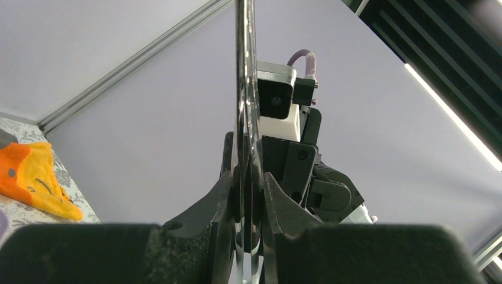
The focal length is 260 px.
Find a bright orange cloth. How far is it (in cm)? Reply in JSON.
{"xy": [35, 177], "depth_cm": 52.6}
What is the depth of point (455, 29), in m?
2.058
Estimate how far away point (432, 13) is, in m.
2.131
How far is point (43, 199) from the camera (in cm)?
50.2
